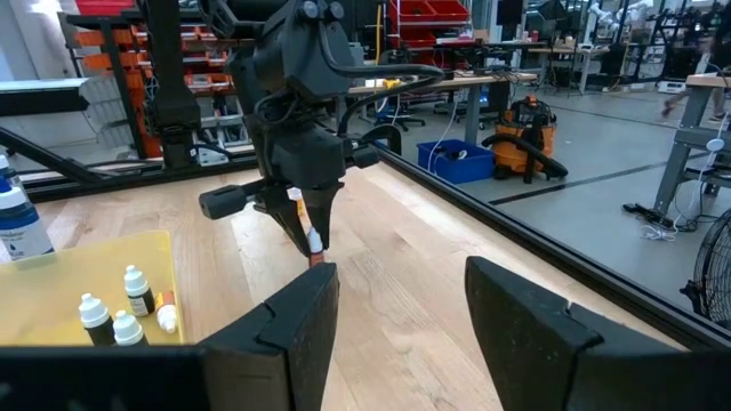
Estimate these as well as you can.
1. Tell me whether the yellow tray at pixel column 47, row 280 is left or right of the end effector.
left
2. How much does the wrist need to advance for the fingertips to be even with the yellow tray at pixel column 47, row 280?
6.9 in
